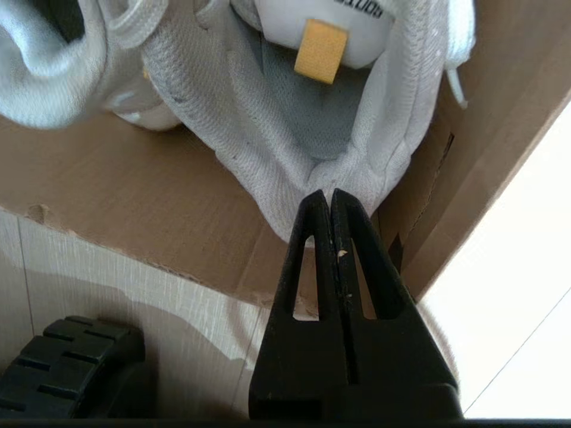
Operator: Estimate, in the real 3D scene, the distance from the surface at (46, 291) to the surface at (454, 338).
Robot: I'd say 352 mm.
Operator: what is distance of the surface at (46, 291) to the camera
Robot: The depth is 345 mm.
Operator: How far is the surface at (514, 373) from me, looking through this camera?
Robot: About 305 mm from the camera.
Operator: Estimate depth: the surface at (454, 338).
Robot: That's 303 mm.
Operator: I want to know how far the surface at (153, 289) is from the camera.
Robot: 316 mm or so.
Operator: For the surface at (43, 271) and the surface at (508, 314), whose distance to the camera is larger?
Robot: I'd go with the surface at (43, 271).
